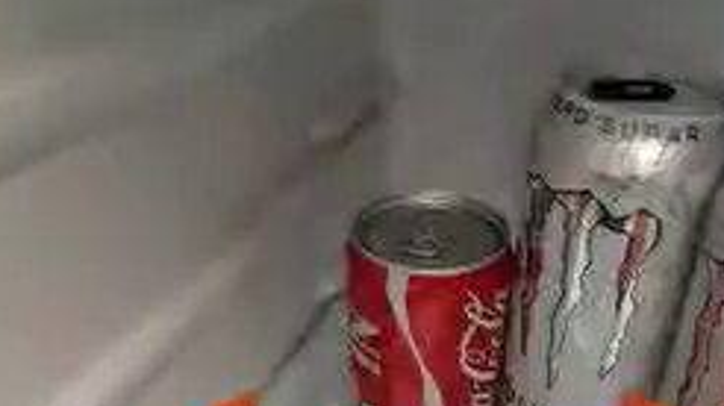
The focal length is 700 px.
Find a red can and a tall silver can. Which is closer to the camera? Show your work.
Red can: pixel (425, 257), depth ≈ 22.2 cm
Tall silver can: pixel (634, 148), depth ≈ 18.9 cm
Depths: 18.9 < 22.2
Answer: tall silver can
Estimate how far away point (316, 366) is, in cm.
34.3
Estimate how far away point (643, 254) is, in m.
0.197
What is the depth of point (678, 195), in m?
0.188
